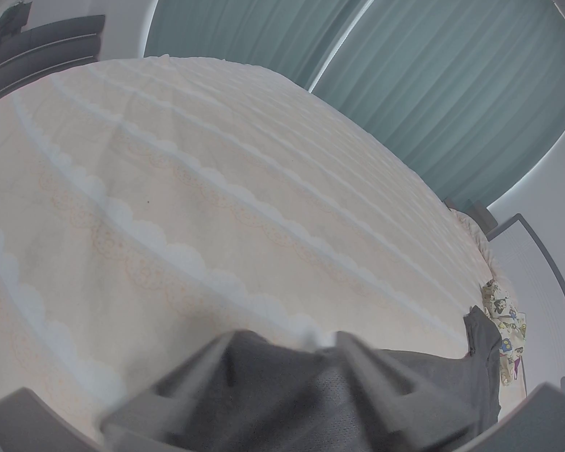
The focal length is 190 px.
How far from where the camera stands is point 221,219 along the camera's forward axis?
13.6 cm

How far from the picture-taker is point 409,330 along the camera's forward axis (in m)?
0.156

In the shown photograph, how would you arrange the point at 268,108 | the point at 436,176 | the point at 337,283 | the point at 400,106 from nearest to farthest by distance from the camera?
the point at 337,283 < the point at 268,108 < the point at 400,106 < the point at 436,176

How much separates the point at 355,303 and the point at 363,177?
11.32 inches

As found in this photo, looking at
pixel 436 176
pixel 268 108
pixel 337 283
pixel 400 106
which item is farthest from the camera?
pixel 436 176

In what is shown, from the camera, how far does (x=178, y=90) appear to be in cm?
25.0

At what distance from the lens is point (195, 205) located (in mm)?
132

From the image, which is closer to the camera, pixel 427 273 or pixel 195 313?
pixel 195 313

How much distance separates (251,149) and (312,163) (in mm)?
99

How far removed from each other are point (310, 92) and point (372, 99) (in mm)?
432

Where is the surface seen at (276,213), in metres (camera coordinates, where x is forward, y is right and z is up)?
(0.167, -0.006, 0.011)

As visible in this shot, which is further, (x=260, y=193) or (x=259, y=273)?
(x=260, y=193)

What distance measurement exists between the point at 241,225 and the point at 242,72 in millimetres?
655

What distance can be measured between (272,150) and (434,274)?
33.5cm

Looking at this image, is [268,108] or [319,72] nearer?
[268,108]

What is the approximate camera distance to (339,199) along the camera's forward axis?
0.802 feet

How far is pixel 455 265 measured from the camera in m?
0.372

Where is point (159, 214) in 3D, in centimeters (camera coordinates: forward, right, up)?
(11.3, -8.2, 0.8)

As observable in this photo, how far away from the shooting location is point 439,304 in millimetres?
219

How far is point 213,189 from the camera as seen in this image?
0.492ft

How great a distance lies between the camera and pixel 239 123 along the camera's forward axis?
0.828ft

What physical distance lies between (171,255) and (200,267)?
0.019 metres

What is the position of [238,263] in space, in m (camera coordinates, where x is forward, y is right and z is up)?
(0.120, -0.029, -0.024)
